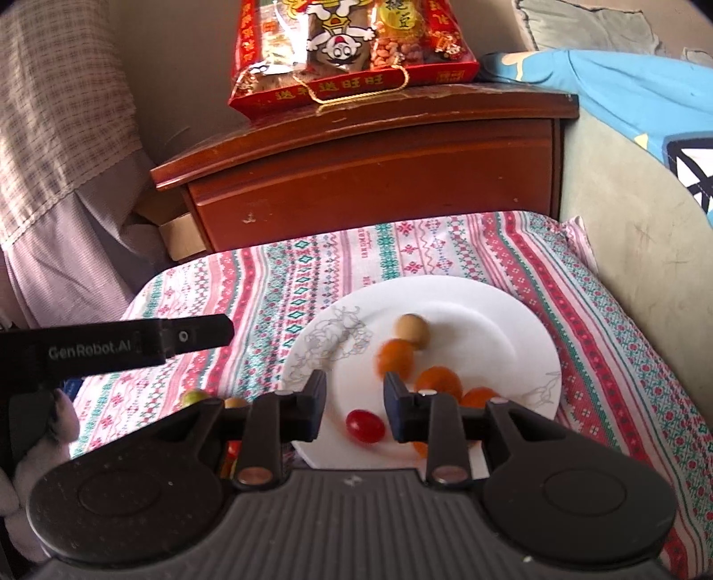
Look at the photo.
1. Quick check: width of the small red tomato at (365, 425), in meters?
0.026 meters
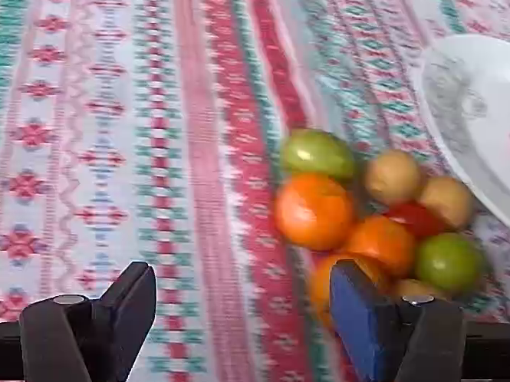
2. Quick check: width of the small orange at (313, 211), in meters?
0.034 meters
